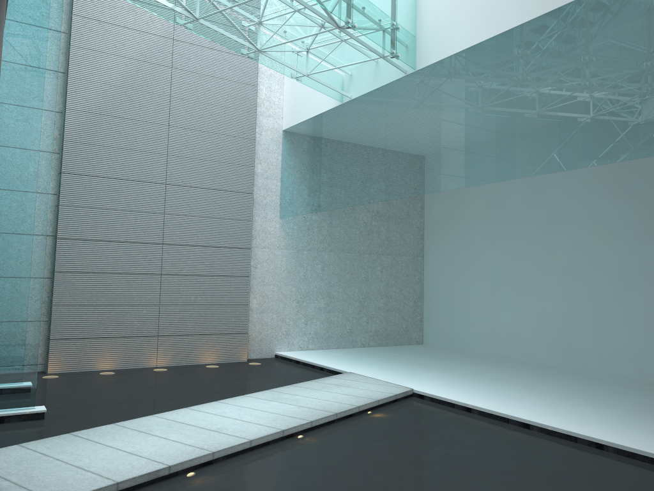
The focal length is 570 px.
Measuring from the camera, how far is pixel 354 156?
18.1 ft

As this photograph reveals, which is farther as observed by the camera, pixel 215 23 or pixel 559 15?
pixel 215 23

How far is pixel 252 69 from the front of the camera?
6496 millimetres

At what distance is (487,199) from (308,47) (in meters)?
3.21

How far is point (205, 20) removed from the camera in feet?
14.0

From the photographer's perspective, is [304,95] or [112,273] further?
[304,95]

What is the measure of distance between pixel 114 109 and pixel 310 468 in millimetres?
4227

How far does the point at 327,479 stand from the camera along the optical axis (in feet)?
8.63

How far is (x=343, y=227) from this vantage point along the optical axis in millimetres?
7259

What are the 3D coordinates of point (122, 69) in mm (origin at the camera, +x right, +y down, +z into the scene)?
(-2067, -1579, 5717)

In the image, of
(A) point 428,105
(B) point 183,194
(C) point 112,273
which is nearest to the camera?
(A) point 428,105

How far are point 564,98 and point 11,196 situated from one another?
357cm

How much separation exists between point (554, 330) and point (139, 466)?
4854 mm

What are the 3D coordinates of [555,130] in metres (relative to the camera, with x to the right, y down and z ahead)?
(1.46, -0.61, 3.62)

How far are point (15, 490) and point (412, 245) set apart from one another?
6.16 m

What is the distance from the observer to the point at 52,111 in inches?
148

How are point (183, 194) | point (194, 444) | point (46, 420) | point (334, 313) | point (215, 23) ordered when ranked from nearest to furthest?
point (194, 444) → point (46, 420) → point (215, 23) → point (183, 194) → point (334, 313)

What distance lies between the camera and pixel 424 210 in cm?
801

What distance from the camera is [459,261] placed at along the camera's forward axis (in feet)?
24.2

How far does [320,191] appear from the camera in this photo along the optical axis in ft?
19.7

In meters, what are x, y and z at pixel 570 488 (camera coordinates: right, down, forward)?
(1.11, 1.20, 2.59)

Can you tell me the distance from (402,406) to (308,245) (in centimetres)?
309

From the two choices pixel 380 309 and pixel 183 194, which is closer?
pixel 183 194
